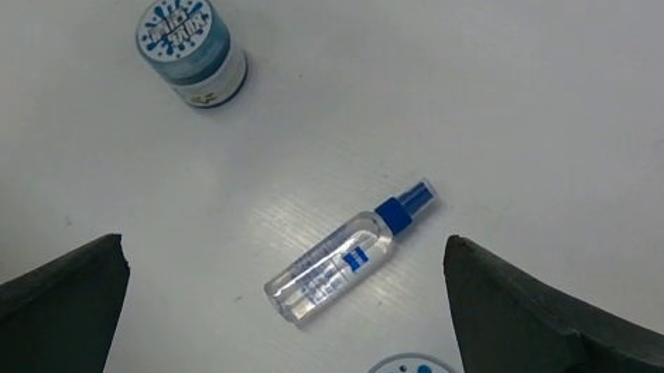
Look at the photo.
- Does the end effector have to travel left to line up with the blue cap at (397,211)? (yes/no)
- No
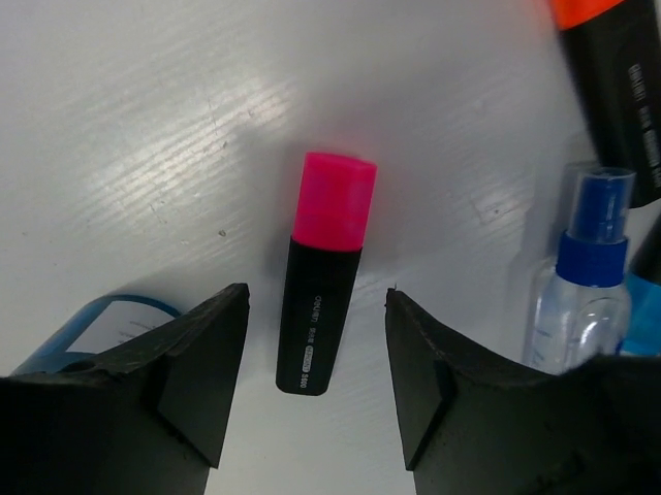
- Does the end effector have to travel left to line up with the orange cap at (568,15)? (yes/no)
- No
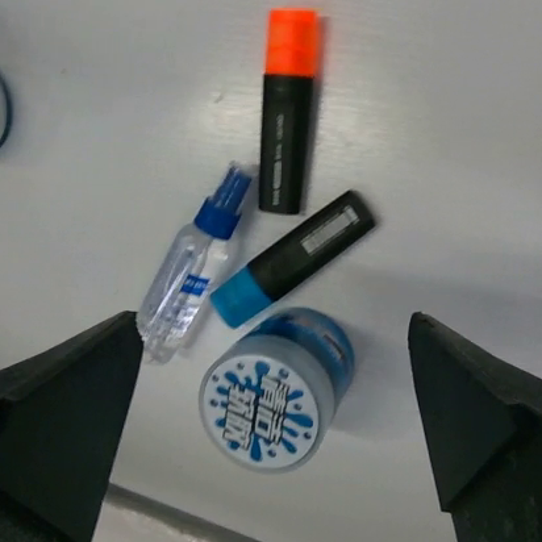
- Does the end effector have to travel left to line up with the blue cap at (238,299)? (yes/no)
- Yes
